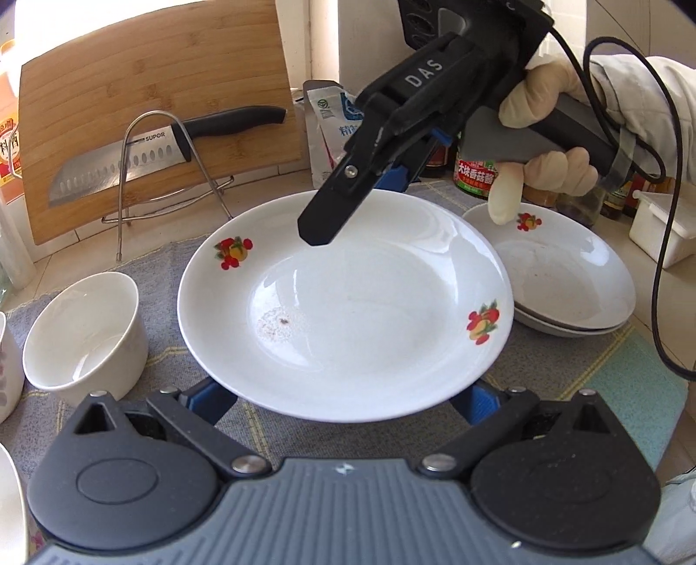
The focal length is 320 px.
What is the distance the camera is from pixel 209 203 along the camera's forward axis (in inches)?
15.72

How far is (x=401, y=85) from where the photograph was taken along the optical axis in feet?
0.32

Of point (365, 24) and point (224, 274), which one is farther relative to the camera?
point (365, 24)

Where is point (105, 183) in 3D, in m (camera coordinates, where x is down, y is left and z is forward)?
(-0.118, 0.264, 0.272)

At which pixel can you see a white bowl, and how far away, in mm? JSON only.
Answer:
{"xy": [83, 330], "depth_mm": 195}

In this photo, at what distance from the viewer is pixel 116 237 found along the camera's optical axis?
35.1 centimetres

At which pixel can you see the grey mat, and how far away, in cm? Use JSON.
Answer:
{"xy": [544, 370], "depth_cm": 19.8}

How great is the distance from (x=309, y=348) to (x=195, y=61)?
35.5cm

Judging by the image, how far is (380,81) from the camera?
97 millimetres

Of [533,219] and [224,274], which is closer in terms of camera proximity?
[224,274]

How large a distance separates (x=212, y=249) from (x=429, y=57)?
15.5 centimetres

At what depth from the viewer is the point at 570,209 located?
0.35 metres

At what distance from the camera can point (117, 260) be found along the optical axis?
308mm

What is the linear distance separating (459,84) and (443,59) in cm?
1.7

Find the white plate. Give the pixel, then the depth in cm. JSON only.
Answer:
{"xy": [348, 304], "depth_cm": 18.7}

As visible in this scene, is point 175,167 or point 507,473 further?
point 175,167

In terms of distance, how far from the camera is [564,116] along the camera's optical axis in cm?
13.5

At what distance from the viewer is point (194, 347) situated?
0.12 meters

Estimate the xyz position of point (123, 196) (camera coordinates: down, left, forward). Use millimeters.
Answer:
(-105, 247, 288)

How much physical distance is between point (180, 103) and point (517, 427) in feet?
1.32
